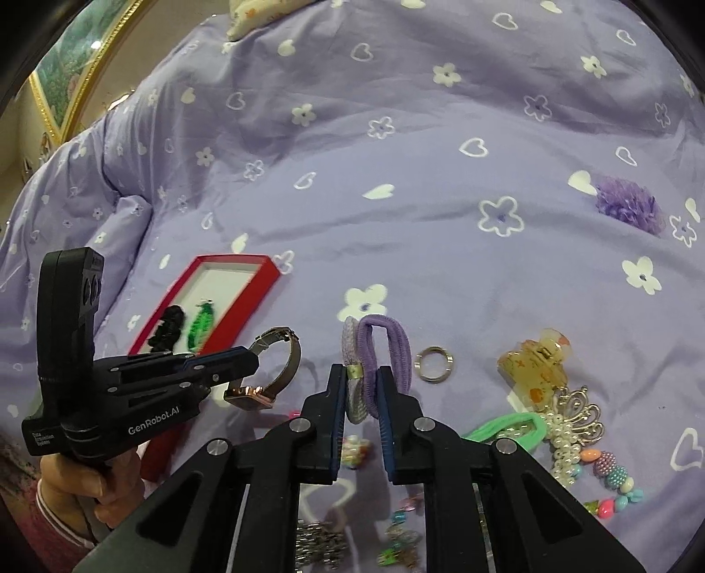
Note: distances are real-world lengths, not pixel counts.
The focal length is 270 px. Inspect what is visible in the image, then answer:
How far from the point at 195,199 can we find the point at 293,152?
26.4 centimetres

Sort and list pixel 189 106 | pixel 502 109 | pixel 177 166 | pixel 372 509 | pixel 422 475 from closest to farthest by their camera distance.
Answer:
pixel 422 475, pixel 372 509, pixel 502 109, pixel 189 106, pixel 177 166

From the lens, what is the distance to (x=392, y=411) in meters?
0.086

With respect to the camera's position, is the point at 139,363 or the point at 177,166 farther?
the point at 177,166

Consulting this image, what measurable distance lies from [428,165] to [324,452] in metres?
0.322

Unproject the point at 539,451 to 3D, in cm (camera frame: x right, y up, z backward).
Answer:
(9.9, -8.1, -10.7)

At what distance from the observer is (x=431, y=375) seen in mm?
165

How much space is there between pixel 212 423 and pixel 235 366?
86mm

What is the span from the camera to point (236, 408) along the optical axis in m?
0.201

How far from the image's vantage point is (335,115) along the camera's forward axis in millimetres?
371

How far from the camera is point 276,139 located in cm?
40.5

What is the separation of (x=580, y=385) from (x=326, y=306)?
207 millimetres

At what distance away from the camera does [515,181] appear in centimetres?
23.4

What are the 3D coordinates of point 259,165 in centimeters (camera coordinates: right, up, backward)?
(-18.2, 25.3, -43.4)

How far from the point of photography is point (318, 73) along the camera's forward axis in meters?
0.336

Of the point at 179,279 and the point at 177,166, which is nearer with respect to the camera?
the point at 179,279

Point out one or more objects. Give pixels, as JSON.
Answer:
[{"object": "ring", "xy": [434, 364]}, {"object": "purple pompom", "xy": [628, 205]}, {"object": "green hair tie", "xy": [507, 430]}]

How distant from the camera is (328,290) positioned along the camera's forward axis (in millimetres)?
248
